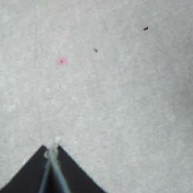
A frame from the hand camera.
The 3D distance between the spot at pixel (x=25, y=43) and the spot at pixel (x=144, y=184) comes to 191 mm.
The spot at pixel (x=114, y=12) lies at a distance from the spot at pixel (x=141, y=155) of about 147 mm.
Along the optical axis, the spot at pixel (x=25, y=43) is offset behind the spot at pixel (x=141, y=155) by 67 mm.
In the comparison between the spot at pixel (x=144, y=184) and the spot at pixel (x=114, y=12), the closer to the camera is the spot at pixel (x=144, y=184).
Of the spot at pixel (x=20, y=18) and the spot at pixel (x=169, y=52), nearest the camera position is the spot at pixel (x=169, y=52).
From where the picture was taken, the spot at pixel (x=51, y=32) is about 364 mm away.
